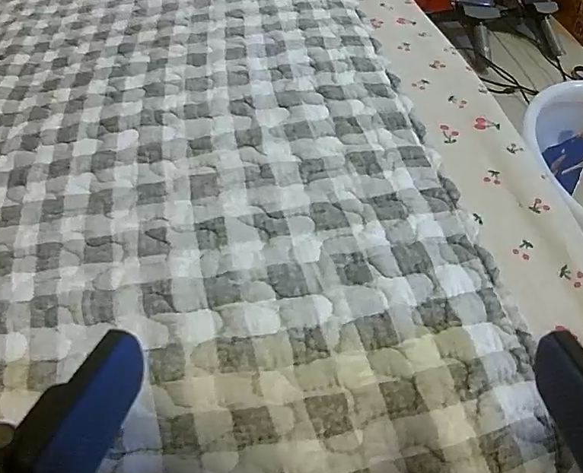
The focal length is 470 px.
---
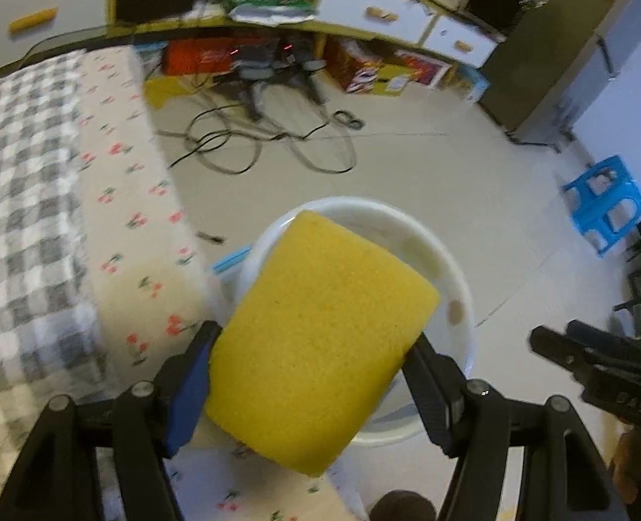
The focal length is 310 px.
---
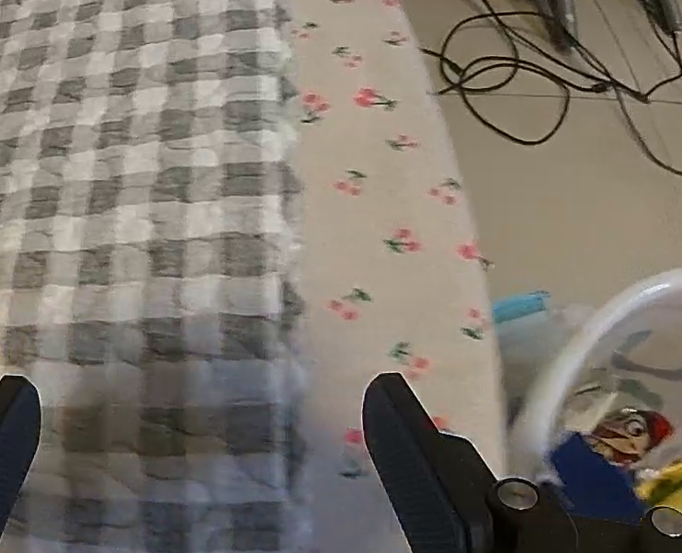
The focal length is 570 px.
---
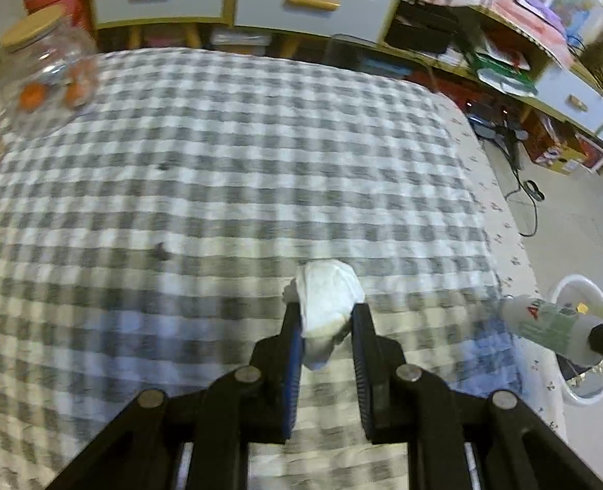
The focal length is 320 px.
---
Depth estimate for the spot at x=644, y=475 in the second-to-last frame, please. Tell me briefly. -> Looks like 0.231 m.
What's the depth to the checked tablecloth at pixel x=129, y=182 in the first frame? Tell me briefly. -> Looks like 0.255 m.
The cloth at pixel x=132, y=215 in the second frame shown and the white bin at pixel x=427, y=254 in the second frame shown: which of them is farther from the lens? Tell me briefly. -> I'd go with the white bin.
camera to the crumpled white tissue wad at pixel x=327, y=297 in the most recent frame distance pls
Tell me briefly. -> I'd say 0.110 m.
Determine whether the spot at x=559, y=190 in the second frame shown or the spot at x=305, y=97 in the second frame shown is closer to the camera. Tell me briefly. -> That's the spot at x=305, y=97 in the second frame shown.
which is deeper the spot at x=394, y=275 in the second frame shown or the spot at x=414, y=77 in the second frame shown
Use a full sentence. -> The spot at x=414, y=77 in the second frame shown is further.
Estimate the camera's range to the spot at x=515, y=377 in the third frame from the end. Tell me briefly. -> That's 0.614 m.
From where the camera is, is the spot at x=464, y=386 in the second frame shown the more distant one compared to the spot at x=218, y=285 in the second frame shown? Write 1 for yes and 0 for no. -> 0
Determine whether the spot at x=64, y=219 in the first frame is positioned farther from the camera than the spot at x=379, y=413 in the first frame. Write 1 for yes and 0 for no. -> 1
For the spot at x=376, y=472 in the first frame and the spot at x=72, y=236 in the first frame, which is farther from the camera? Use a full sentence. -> It would be the spot at x=72, y=236 in the first frame.
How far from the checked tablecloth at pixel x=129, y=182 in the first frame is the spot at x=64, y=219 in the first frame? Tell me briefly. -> It's about 0.043 m.
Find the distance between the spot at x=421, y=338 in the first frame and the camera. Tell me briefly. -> Close to 0.192 m.
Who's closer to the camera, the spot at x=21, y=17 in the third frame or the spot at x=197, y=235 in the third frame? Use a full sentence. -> That would be the spot at x=197, y=235 in the third frame.
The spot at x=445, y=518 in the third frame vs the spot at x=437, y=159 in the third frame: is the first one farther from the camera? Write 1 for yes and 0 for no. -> 0
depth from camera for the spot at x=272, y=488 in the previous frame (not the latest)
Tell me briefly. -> Looks like 0.176 m.
